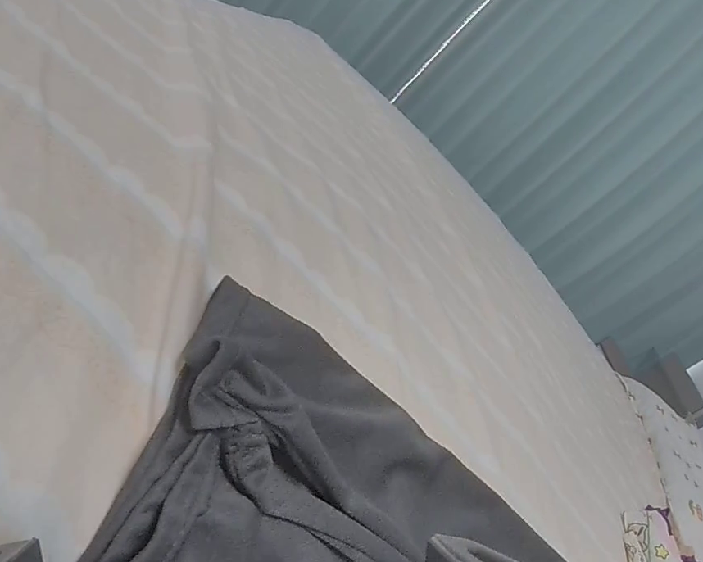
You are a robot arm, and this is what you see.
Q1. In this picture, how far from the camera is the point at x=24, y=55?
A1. 22.1 cm.

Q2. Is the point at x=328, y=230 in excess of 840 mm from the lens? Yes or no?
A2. No.

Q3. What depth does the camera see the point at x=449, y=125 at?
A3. Estimated at 156.7 cm.

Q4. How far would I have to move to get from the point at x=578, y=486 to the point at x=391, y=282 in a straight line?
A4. Approximately 36.3 cm.

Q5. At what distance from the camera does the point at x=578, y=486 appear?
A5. 47.9 cm from the camera.

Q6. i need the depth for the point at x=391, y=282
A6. Maybe 37.9 cm.

